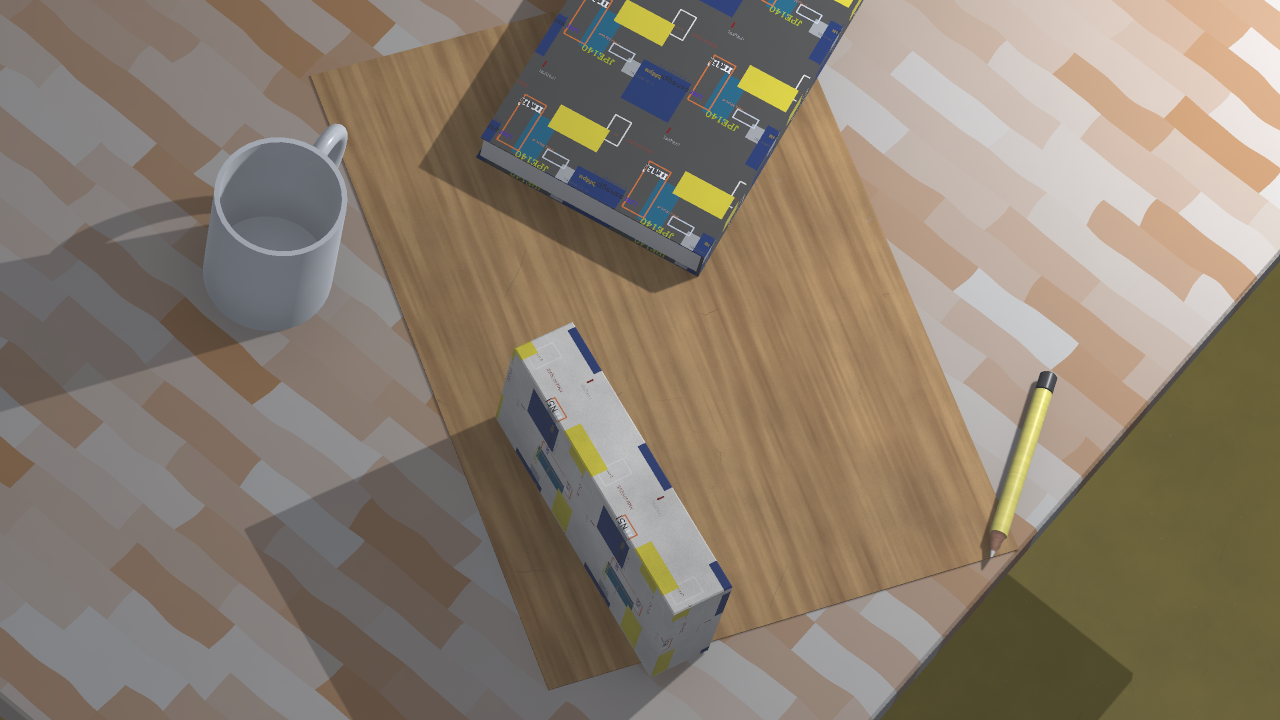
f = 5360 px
point-to-point distance the box seen at x=612, y=500–the pen seen at x=1021, y=459 - 27 centimetres
camera-to-box seen at x=612, y=500 distance - 288 centimetres
line length the mug seen at x=276, y=230 to point x=554, y=34 - 20 centimetres
sensor-to-mug seen at x=276, y=230 distance - 302 centimetres
point-to-point distance point x=524, y=589–point x=262, y=596 - 14 centimetres
camera-to-pen seen at x=1021, y=459 distance - 302 centimetres
point x=279, y=231 camera depth - 302 centimetres
point x=680, y=637 observed depth - 290 centimetres
